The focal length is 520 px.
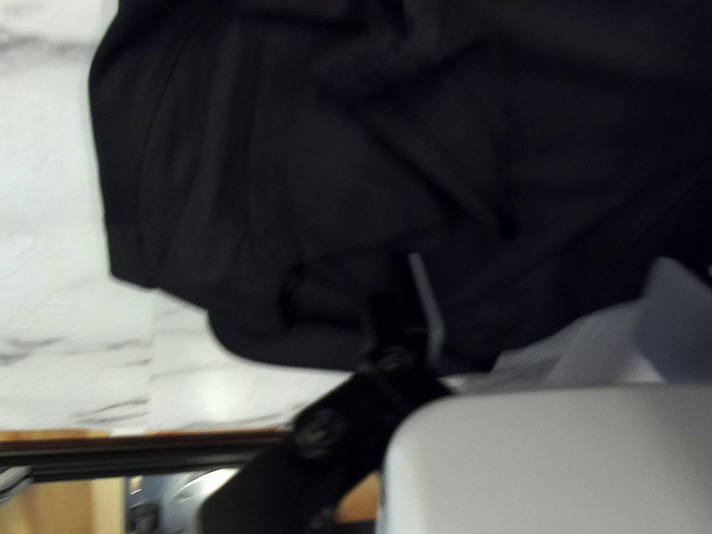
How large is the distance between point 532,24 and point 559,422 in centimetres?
21.9

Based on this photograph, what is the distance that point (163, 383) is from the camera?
0.324 m

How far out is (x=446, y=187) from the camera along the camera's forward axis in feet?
0.883

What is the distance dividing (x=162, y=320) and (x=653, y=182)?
29.8 centimetres

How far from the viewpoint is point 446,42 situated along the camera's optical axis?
0.235m

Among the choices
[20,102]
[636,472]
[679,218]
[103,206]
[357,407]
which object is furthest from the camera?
[679,218]

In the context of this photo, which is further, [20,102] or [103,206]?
[103,206]

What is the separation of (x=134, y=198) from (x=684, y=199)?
12.66 inches

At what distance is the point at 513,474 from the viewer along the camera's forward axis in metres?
0.069

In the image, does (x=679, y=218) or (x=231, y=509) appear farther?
(x=679, y=218)

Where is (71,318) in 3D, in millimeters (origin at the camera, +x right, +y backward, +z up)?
(-157, -276, -29)

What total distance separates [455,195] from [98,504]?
0.359m

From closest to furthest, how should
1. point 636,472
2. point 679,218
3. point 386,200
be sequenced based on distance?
point 636,472
point 386,200
point 679,218

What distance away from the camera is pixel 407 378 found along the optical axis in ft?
0.342

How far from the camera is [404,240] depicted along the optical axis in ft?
0.942

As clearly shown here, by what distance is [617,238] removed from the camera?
0.342m

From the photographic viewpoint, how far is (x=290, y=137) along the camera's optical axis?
235mm

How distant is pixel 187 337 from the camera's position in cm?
30.6

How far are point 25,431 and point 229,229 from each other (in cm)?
22.2

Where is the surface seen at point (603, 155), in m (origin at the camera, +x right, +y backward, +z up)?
(0.136, -0.301, 0.062)

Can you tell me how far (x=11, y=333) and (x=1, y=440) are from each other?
0.343 feet

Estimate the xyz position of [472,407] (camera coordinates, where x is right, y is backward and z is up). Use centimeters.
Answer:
(1.7, -7.9, -2.1)
